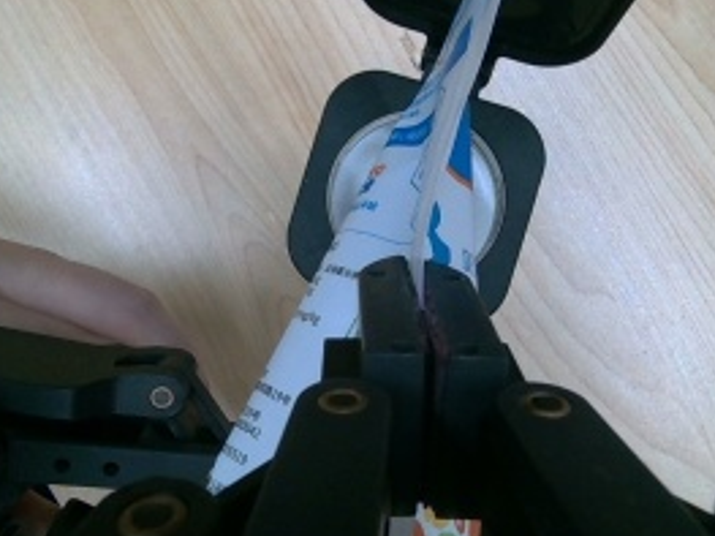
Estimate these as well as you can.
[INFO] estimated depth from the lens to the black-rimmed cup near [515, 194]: 18.9 centimetres.
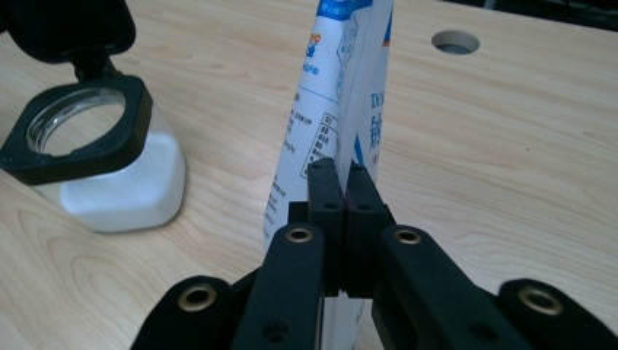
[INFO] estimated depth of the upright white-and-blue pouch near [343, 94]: 9.8 centimetres.
